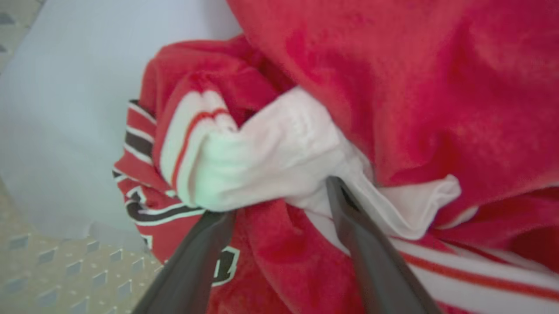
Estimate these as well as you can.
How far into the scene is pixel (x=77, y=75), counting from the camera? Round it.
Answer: about 11 cm
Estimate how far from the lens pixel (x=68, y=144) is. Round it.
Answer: about 12 cm
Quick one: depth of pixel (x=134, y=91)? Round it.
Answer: about 11 cm
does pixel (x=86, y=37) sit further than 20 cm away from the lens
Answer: nope
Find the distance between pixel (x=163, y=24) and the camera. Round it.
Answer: about 10 cm
